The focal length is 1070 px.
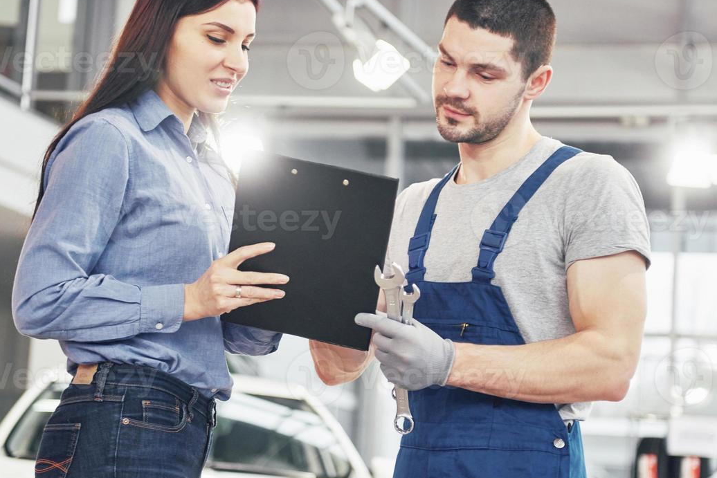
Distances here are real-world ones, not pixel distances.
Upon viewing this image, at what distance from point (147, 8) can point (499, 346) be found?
80 centimetres

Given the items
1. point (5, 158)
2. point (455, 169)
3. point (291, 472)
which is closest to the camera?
point (455, 169)

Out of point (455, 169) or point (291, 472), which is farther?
point (291, 472)

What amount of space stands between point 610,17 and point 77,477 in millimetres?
7310

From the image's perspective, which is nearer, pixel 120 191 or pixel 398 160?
pixel 120 191

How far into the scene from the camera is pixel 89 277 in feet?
5.20

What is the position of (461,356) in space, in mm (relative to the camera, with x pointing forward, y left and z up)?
(1648, -159, -182)

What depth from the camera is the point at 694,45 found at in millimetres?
7988

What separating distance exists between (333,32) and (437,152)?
1317 millimetres

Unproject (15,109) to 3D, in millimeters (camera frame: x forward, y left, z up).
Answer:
(6553, 2106, 795)

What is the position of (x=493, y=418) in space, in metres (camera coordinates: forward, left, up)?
(1.70, -0.22, -0.29)

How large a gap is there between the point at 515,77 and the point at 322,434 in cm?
275

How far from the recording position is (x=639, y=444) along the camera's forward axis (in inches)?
259

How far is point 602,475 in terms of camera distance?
7.47 m

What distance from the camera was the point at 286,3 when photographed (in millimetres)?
8576

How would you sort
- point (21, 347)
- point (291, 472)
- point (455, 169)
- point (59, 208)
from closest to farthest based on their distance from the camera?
point (59, 208), point (455, 169), point (291, 472), point (21, 347)

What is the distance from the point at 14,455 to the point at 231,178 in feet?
7.56

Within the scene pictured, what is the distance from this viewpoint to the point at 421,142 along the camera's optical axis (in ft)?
27.4

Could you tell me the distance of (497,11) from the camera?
1.88m

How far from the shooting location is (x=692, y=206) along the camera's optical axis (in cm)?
785

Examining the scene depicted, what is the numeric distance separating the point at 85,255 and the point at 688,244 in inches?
268

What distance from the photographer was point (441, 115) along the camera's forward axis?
191cm

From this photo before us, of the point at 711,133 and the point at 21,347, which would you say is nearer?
the point at 711,133
